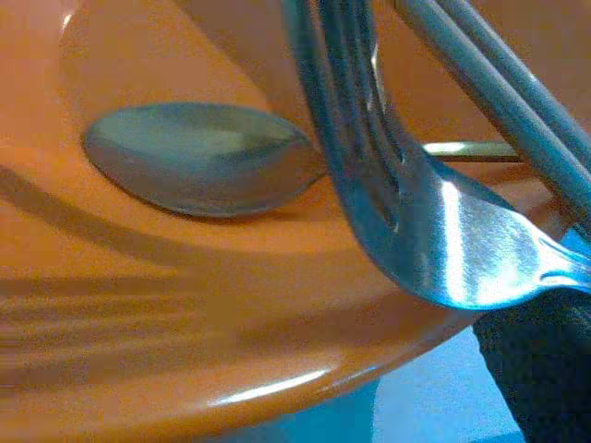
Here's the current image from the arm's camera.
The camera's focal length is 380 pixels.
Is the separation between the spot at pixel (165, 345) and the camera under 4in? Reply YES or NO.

YES

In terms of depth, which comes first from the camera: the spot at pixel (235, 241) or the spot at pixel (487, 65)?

the spot at pixel (487, 65)

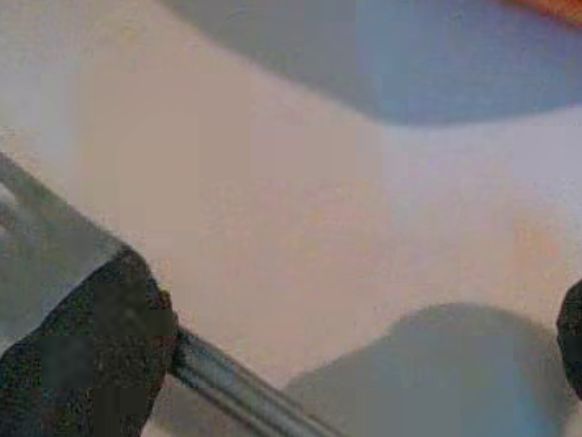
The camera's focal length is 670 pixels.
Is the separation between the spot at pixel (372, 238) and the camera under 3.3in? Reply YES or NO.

NO

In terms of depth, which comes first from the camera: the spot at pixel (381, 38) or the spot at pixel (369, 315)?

the spot at pixel (369, 315)

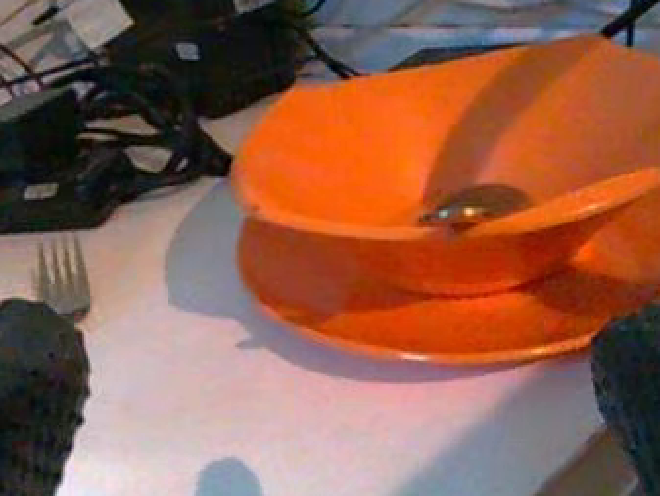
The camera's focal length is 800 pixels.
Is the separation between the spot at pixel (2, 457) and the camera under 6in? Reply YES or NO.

YES

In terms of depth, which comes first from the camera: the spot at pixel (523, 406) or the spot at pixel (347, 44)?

the spot at pixel (523, 406)

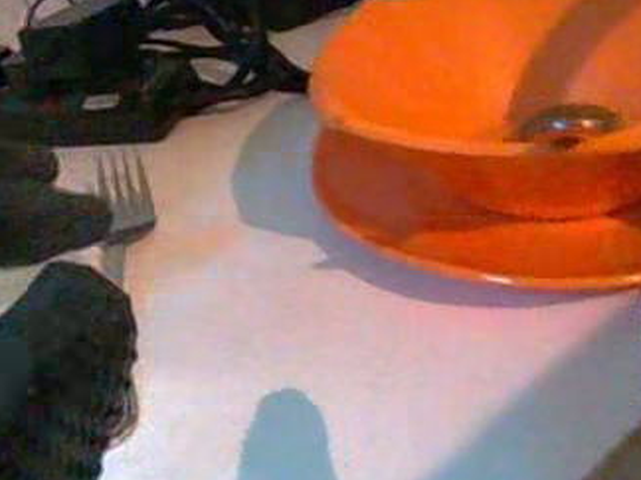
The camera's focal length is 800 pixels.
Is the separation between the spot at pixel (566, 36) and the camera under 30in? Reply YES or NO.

YES

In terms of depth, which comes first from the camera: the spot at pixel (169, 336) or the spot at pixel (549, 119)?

the spot at pixel (169, 336)

